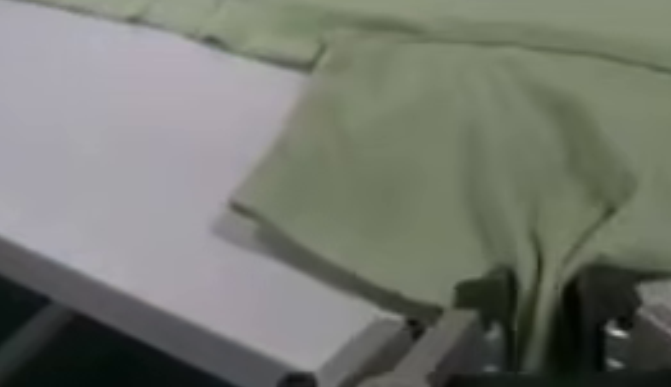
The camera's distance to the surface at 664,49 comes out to 31.0 centimeters.
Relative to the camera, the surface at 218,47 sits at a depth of 38.7 centimeters.
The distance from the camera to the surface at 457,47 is 33.4 centimeters.
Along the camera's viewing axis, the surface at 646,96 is 29.3 centimeters out.
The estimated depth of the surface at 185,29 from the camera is 39.8 centimeters.
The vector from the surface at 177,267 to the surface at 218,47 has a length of 12.8 centimeters.
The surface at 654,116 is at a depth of 28.3 centimeters.
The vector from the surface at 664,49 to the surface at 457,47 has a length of 8.2 centimeters.
